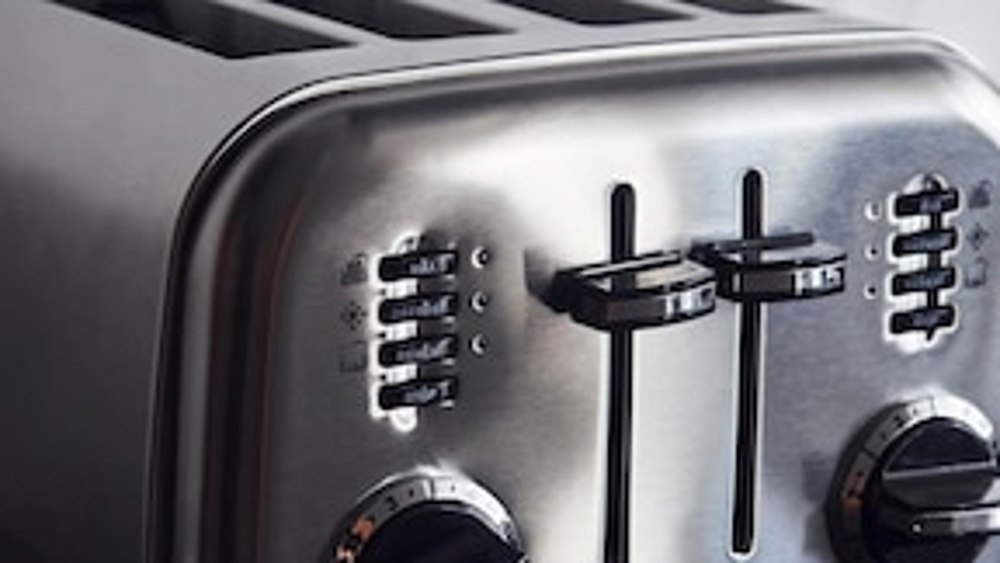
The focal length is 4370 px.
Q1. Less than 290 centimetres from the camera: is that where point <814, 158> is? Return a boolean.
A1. True

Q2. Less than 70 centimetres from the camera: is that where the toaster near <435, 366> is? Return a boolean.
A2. False

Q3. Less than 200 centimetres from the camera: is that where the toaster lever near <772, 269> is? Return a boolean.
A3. True

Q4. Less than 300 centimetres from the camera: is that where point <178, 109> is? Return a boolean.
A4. True

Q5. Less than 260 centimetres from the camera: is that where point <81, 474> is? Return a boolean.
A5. True

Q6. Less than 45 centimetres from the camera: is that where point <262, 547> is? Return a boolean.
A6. False

